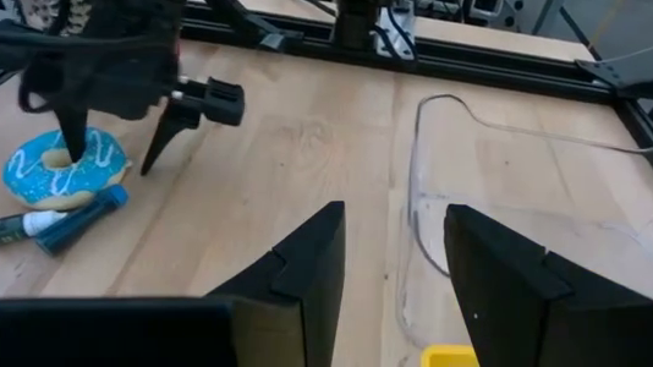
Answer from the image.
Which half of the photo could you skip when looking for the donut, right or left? Right
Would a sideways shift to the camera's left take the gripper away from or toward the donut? Toward
